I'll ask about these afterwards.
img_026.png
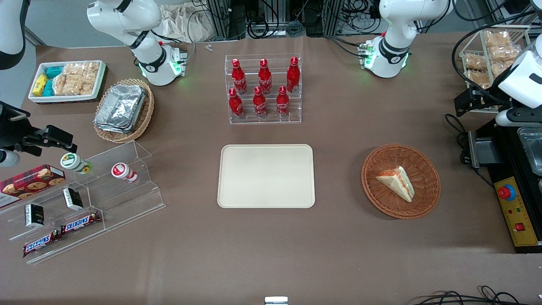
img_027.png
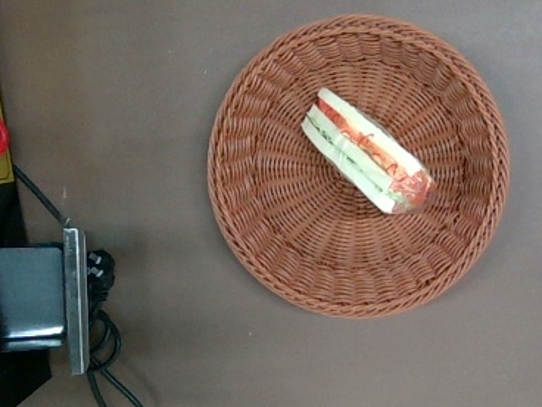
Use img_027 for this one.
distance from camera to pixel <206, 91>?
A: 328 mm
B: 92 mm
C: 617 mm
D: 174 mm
C
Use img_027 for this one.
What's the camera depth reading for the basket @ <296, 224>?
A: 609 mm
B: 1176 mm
A
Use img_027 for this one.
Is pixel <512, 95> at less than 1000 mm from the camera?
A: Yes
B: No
A
